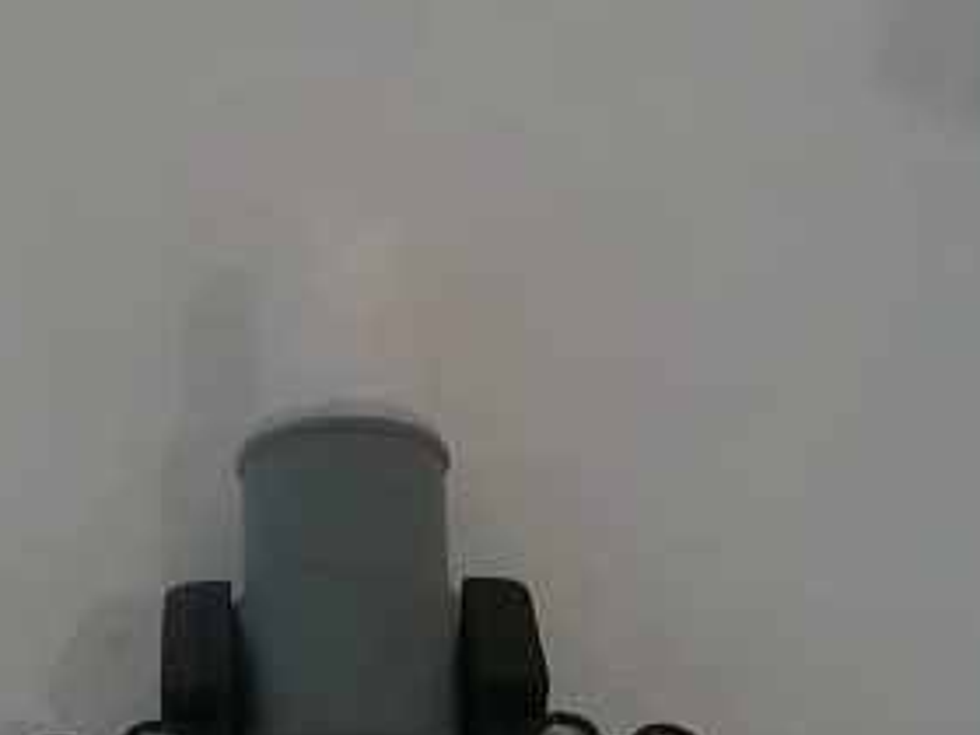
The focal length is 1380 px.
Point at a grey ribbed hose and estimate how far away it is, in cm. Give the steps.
Pixel: (351, 607)
Opposite edges: (248, 670), (451, 659)
Size in the image = √((451 - 248)² + (670 - 659)²) = 203 px
True size ≈ 2.4 cm
Depth = focal length × true size / size in the image = 1380 × 2.4 / 203 = 16.3 cm
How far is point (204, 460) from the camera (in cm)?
21.2
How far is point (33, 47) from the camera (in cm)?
24.7
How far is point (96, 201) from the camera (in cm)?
23.2
